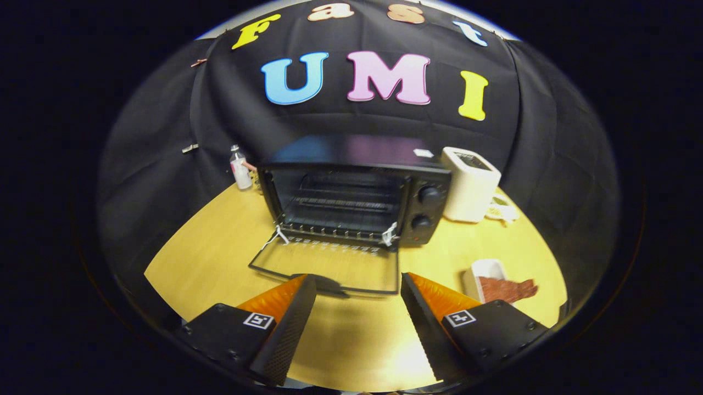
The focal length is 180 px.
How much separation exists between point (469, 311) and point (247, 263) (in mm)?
390

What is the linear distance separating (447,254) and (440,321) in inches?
11.73

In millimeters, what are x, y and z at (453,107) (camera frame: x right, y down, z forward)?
(444, -511, 615)

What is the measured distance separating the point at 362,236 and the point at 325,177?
0.844 feet

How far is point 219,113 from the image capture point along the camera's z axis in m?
0.58

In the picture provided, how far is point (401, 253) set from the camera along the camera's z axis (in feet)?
1.11

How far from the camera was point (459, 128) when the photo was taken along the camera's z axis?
0.67 metres

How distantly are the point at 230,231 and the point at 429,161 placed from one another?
0.51 meters

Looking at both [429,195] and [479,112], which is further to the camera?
[479,112]

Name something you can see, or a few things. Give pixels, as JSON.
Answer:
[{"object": "toaster oven", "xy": [352, 203]}, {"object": "food", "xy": [506, 289]}]

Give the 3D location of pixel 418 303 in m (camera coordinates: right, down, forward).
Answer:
(0.038, 0.070, 0.091)

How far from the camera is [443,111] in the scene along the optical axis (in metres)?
0.64

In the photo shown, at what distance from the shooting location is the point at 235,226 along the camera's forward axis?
0.42 meters

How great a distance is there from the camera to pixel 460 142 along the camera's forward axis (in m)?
0.72

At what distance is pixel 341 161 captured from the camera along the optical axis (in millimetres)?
267

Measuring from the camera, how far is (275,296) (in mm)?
97

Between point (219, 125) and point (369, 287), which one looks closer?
point (369, 287)

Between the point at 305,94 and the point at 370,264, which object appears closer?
the point at 370,264
